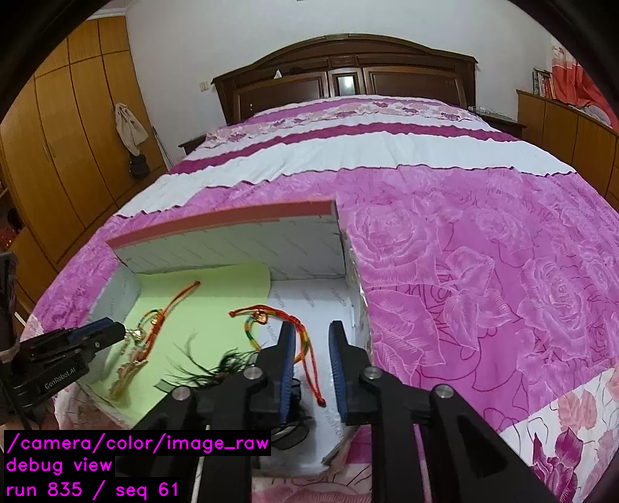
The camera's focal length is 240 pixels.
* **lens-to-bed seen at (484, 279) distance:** 6.6 in
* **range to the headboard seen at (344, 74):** 47.4 in
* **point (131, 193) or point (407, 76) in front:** point (407, 76)
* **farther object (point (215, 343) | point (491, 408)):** point (215, 343)
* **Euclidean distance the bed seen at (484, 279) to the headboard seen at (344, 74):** 66.9 in
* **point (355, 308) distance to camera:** 6.6 in
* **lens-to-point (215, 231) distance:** 7.2 in
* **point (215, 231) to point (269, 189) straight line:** 8.8 in
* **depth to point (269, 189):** 15.0 in
